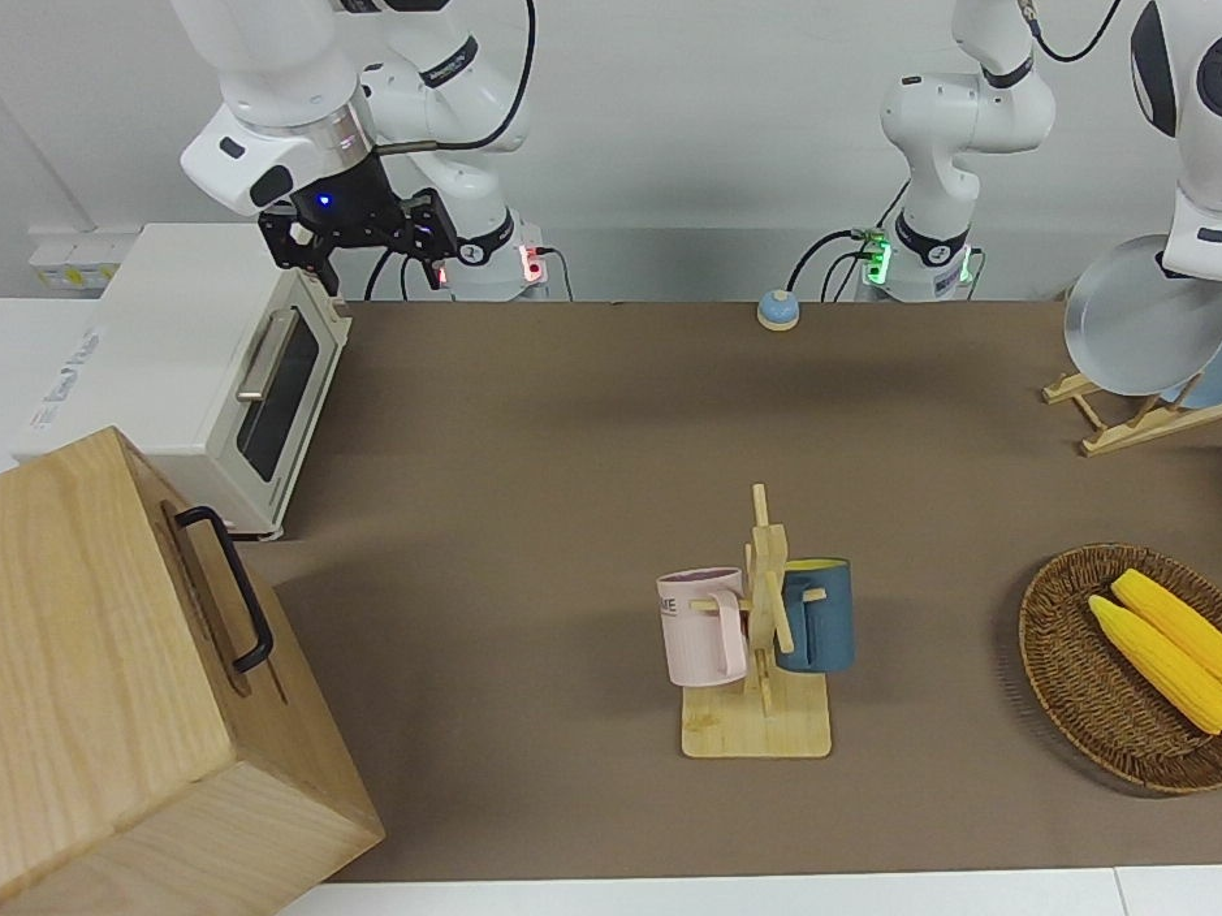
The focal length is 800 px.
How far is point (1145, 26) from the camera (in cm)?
64.0
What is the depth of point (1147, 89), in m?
0.643
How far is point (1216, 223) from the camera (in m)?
0.682
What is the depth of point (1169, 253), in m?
0.707
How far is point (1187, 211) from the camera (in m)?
0.695
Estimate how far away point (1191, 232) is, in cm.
69.4
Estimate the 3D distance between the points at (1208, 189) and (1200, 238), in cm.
5.2
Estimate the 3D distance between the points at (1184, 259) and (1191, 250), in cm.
0.9
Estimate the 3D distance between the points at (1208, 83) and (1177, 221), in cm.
15.3
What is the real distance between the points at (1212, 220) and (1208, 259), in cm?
3.3
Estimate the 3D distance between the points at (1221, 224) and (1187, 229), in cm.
2.5
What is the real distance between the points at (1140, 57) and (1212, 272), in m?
0.191
